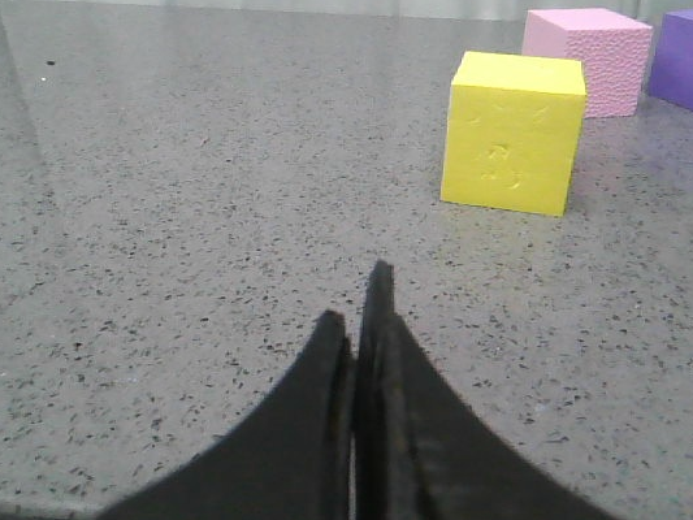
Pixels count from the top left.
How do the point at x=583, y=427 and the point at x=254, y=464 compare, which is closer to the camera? point at x=254, y=464
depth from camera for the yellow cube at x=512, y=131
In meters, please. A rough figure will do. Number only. 0.29
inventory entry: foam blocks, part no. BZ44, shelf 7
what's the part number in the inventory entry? the part number is BZ44.
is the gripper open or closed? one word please closed
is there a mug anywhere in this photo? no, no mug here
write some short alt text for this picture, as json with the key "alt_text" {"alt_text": "yellow, pink and purple blocks on a speckled grey surface, with dark gripper fingers in the foreground"}
